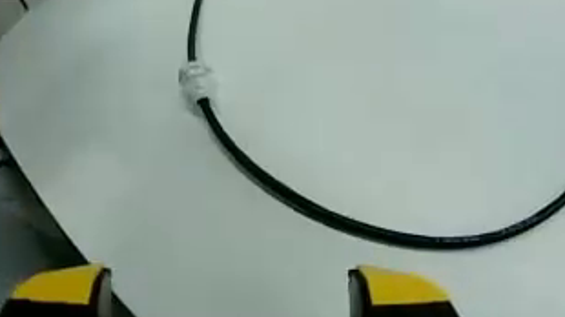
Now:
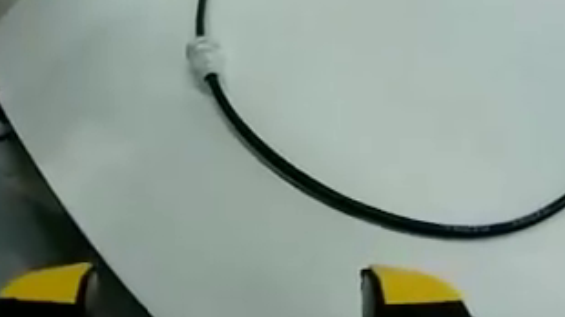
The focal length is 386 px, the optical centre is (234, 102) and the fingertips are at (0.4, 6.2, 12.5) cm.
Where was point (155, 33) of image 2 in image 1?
[148, 58]
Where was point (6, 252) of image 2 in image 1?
[7, 276]
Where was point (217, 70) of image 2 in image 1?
[209, 94]
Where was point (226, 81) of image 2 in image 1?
[218, 105]
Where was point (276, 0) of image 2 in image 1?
[264, 23]
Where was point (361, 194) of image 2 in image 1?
[348, 208]
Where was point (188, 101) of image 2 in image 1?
[181, 124]
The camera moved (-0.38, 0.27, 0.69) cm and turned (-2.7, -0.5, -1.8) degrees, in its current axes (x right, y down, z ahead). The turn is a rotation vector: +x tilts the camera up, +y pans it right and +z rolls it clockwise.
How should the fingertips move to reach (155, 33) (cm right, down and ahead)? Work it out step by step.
Same point in image 1: (148, 58)
Lens distortion: small
Without the rotation = (148, 58) rotated by (2.7, 0.5, 1.8) degrees = (153, 37)
Parallax in y = 37 − 33 = 4 px, too small to triangulate
Estimated depth ≈ 30.8 cm
Right of the camera = (x − centre x) × depth ÷ focal length = (155 − 234) × 30.8 ÷ 386 = -6.3 cm
Down from the camera = (y − centre y) × depth ÷ focal length = (33 − 102) × 30.8 ÷ 386 = -5.5 cm
Offset = (right, down, depth) − fingertips = (-6.3, -5.5, 30.8) − (0.4, 6.2, 12.5) = (-6.7, -11.7, 18.3) cm
Is that point where the fingertips would close? no
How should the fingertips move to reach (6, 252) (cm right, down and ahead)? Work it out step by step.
Same point in image 1: (7, 276)
Lens distortion: too large to triangulate
Estimated depth ≈ 21.6 cm
Right of the camera ≈ -15.6 cm
Down from the camera ≈ 10.3 cm
Offset = (right, down, depth) − fingertips = (-15.6, 10.3, 21.6) − (0.4, 6.2, 12.5) = (-16.0, 4.1, 9.1) cm
Is that point where the fingertips would close? no
